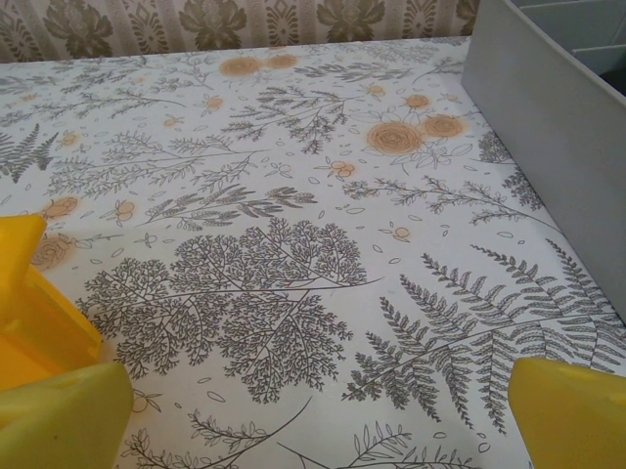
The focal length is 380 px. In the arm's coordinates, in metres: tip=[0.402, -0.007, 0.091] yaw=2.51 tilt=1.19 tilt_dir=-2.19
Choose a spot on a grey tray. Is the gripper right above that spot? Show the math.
Grey tray: pixel (548, 127)
Spot straight below the gripper: (328, 456)
Gap right in the image ≈ 0.132 m
Gap up in the image ≈ 0.152 m
Image right, in the arm's axes = (cos(yaw), sin(yaw)) = (cos(2.51), sin(2.51)) = (-0.807, 0.590)
Image up, in the arm's axes = (-sin(yaw), cos(yaw)) = (-0.590, -0.807)
Move = gap right * image right + gap up * image up = 0.132 * (-0.807, 0.590) + 0.152 * (-0.590, -0.807) = (-0.196, -0.045) m
New position = tip + move = (0.402, -0.007) + (-0.196, -0.045) = (0.206, -0.052) m
Length of the move = sqrt((-0.196)^2 + (-0.045)^2) = 0.201 m
Lined up (within 0.02 m)? 0.201 >= 0.02, so no
